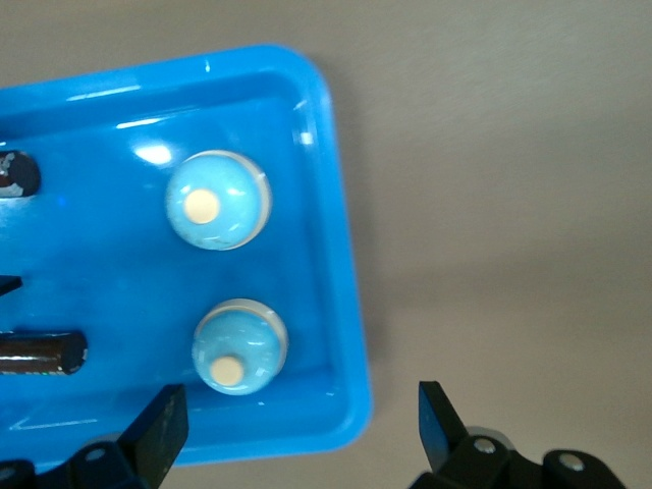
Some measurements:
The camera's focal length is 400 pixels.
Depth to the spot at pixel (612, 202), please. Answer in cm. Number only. 26
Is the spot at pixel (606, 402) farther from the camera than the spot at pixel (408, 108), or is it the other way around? spot at pixel (606, 402)
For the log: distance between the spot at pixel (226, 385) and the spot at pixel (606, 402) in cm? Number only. 28
